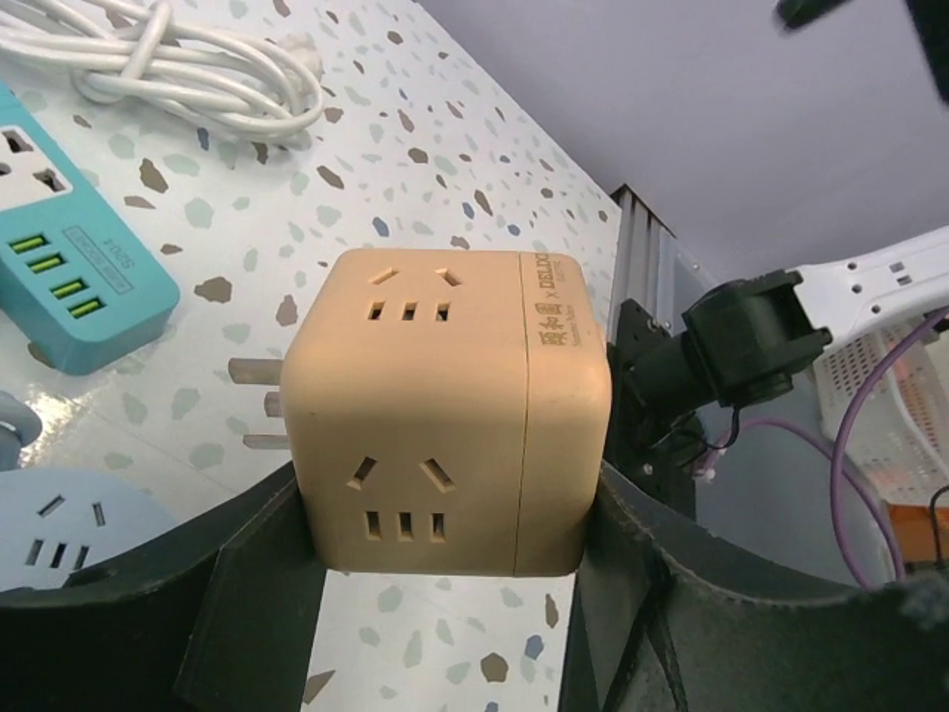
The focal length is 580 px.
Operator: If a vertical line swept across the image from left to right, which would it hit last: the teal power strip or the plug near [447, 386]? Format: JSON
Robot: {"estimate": "the plug"}
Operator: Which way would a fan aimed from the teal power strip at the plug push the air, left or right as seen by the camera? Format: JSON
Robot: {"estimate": "right"}
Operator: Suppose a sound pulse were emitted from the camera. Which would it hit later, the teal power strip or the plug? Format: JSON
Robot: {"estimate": "the teal power strip"}
